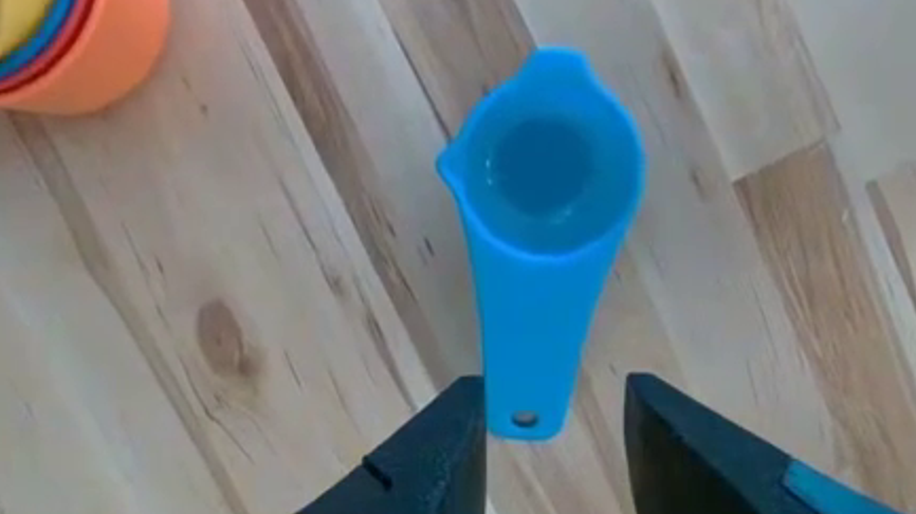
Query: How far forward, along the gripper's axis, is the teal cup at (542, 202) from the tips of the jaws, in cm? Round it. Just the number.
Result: 14
